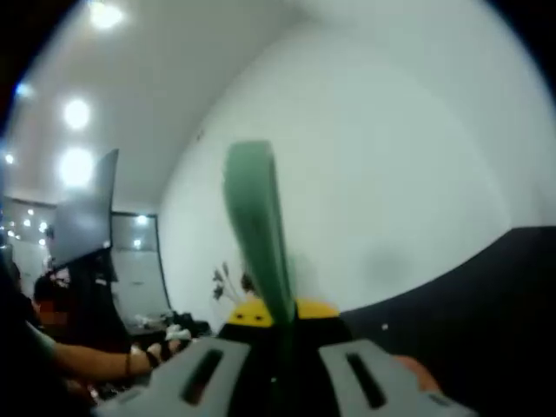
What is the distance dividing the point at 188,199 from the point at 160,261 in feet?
4.661

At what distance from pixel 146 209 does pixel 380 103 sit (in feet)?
10.089

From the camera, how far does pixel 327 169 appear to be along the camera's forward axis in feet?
2.154

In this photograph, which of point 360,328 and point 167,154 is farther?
point 167,154

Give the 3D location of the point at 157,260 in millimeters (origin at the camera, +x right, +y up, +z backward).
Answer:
(-1834, -723, -2094)

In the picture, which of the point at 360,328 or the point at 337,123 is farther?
the point at 337,123

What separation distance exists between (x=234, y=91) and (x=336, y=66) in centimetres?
87.8

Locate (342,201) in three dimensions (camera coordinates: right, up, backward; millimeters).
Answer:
(201, 28, -613)

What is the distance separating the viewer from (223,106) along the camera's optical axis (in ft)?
4.106

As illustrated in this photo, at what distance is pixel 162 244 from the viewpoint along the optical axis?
6.846ft

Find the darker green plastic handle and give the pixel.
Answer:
(256, 230)

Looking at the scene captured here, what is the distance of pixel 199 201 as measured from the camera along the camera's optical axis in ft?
4.306

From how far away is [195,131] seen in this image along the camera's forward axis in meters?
1.560

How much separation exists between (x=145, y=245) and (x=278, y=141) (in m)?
2.505

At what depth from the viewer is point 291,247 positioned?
735mm

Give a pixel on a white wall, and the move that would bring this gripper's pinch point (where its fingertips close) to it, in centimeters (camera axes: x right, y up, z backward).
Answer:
[391,156], offset (33.7, 23.0, -38.0)

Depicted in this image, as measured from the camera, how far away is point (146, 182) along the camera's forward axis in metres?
1.802

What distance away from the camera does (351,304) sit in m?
0.551
